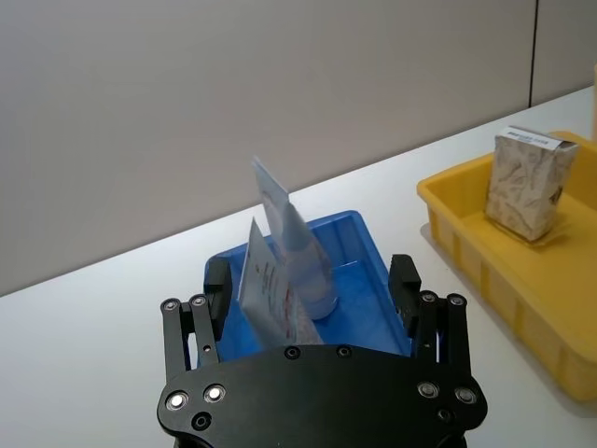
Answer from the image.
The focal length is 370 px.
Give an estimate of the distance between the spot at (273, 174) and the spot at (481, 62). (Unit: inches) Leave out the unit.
14.0
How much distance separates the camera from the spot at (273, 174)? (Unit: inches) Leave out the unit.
22.0
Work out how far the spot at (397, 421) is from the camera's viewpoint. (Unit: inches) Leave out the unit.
4.3
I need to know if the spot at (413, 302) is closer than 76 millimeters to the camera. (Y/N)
N
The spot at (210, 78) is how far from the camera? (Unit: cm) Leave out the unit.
45.2
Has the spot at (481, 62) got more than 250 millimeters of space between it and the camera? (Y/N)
Y
